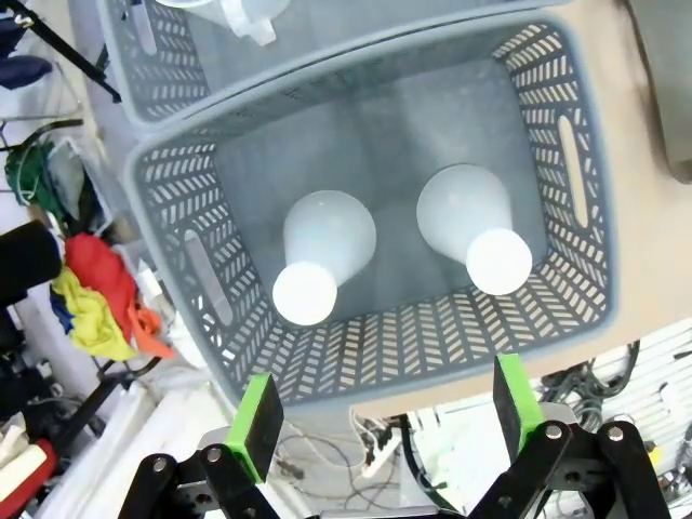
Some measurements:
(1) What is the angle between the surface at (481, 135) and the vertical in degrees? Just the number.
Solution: 89
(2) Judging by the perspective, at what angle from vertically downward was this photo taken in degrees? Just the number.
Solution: 20
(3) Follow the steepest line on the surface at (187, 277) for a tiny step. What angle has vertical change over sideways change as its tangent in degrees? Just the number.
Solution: 84
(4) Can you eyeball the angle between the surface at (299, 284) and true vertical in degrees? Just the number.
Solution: 78
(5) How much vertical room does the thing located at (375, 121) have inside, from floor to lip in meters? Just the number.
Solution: 0.120
